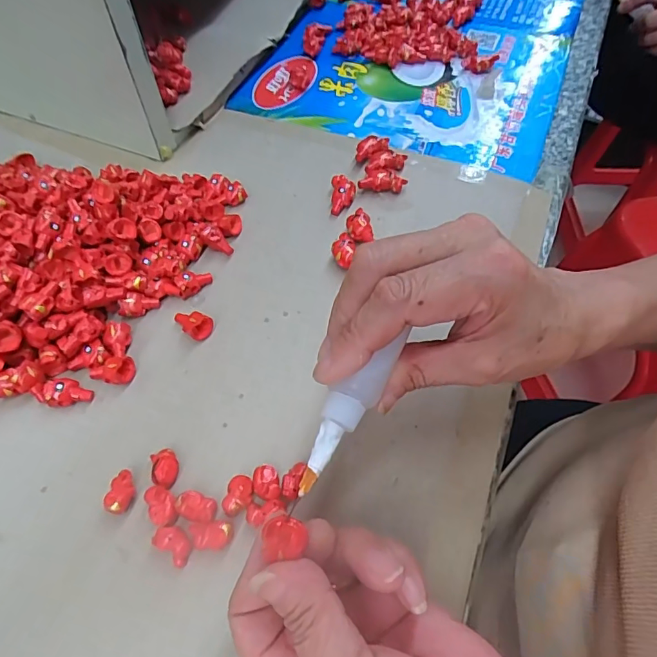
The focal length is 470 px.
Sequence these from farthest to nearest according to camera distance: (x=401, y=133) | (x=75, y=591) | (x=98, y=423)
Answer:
(x=401, y=133) → (x=98, y=423) → (x=75, y=591)

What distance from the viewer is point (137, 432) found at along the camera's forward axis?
273 mm

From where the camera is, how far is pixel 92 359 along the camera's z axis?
29.0cm

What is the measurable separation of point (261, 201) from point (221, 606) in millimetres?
280

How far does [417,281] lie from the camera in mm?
177

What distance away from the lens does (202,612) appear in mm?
225

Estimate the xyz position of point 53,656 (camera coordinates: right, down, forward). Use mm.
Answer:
(-126, 151, 215)

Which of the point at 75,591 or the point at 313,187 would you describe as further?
the point at 313,187

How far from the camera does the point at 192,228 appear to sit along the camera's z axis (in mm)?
338

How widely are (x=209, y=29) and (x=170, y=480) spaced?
45.6 cm

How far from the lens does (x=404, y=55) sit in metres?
0.477

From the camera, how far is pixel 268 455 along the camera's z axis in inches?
10.28

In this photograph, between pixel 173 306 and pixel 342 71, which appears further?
pixel 342 71

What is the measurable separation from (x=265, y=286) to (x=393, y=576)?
208 mm

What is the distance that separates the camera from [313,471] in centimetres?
18.7

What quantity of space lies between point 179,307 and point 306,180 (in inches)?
6.10

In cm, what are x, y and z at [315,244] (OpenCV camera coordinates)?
(-0.9, -6.3, 35.2)

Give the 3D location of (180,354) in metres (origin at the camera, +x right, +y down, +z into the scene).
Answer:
(-0.095, 0.017, 0.301)

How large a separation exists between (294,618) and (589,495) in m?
0.201

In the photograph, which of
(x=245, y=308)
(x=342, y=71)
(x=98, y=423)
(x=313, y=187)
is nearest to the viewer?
(x=98, y=423)

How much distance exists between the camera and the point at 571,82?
0.483 meters

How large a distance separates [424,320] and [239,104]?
14.52 inches

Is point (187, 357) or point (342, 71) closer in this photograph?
point (187, 357)
